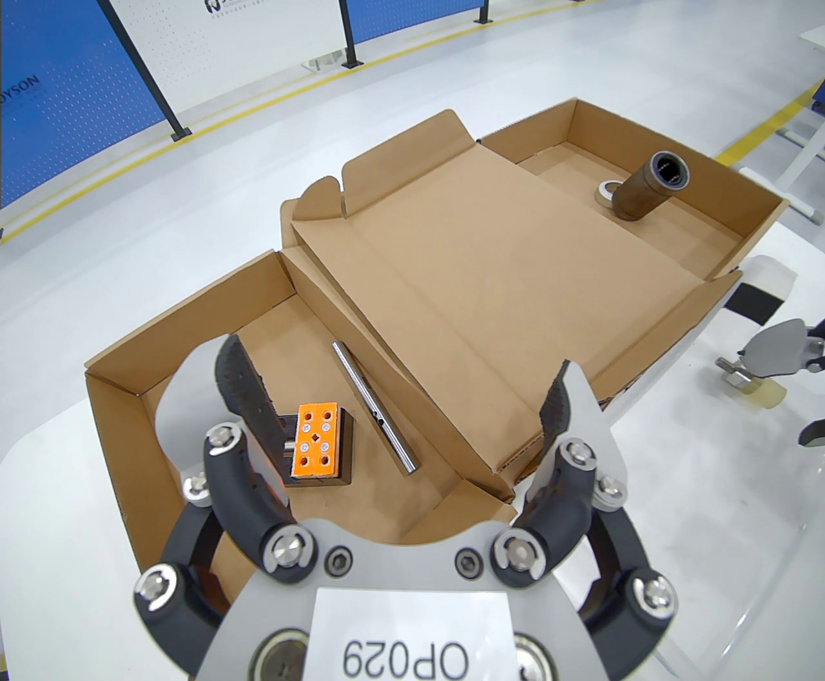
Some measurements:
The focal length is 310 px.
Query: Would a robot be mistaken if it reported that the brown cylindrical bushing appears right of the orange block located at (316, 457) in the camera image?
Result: no
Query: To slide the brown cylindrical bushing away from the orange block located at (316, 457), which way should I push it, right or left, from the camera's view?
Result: right
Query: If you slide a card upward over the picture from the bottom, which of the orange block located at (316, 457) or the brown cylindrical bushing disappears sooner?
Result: the orange block
